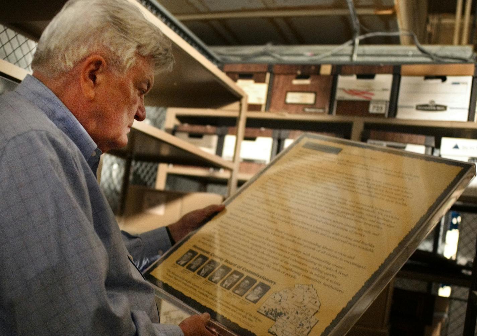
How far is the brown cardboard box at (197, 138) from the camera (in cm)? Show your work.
Edges: (171, 133), (217, 137)
Real span ≈ 30.2 cm
Span in pixels = √((217 - 171)² + (137 - 133)²) = 46 px
Focal length ≈ 420 px
Distance from the camera = focal length × real span / span in pixels = 420 × 30.2 / 46 = 275.7 cm
